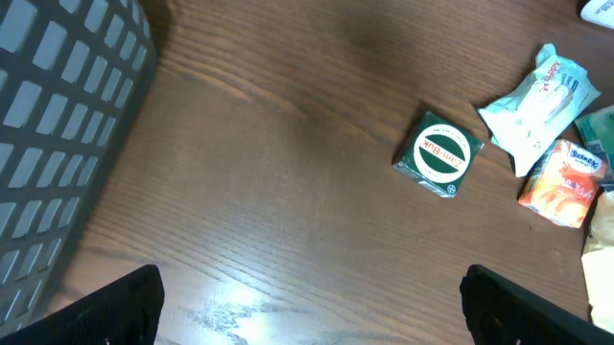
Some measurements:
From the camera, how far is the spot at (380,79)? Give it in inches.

12.9 in

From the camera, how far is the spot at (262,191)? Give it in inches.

12.4 in

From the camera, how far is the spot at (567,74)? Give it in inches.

11.9 in

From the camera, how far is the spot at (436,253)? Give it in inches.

12.4 in

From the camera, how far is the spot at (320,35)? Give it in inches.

12.9 in

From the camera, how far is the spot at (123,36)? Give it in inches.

9.3 in

